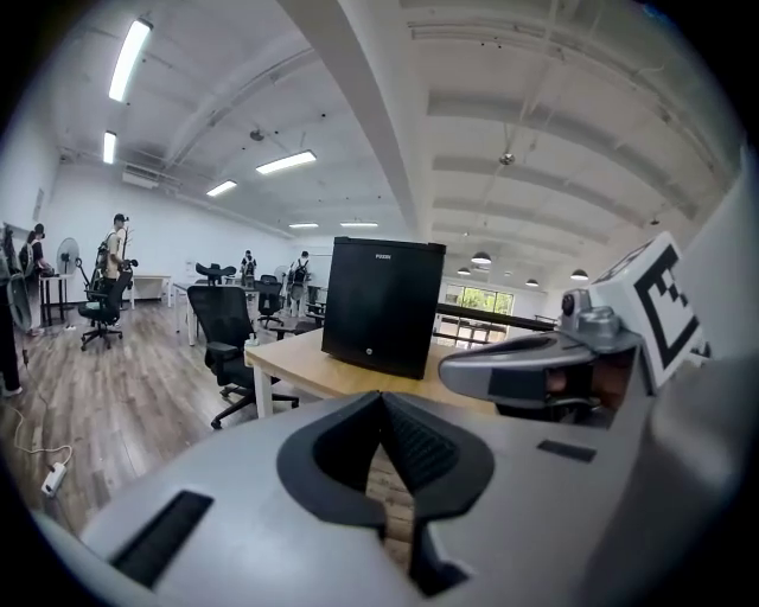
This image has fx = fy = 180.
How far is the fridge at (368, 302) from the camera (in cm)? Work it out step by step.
Physical span ≈ 40.7 cm
Edge pixels: (328, 297), (436, 313)
Span in the image = √((436 − 328)² + (313 − 297)²) = 109 px
Depth = focal length × physical span / span in the image = 180 × 40.7 / 109 = 67.2 cm
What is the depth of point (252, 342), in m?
1.03
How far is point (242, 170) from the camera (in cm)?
322.8
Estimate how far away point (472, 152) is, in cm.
242.5
